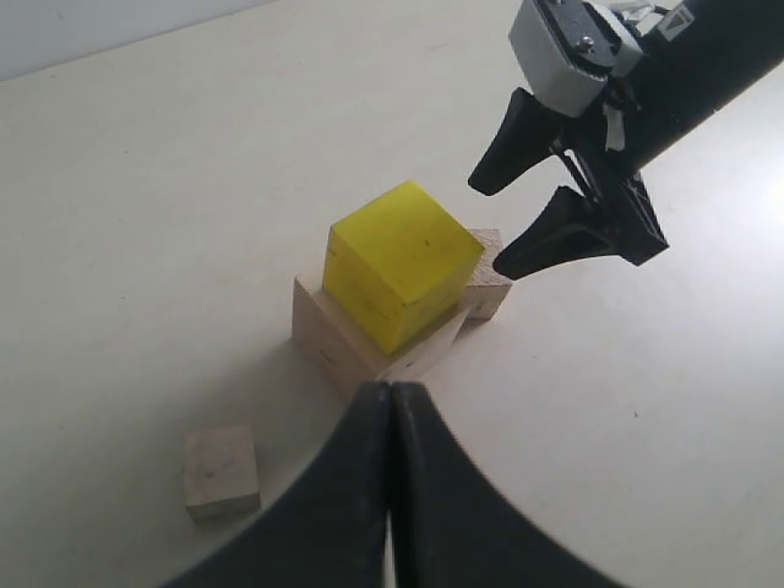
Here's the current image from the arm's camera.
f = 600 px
**Judging by the image, how wide do you think the yellow cube is, in centimeters?**
8.1

**How far from the camera would you say the yellow cube is, in centimeters?**
30.9

**How far is the wood block at (222, 478) from where the picture was taken, in centimeters?**
33.4

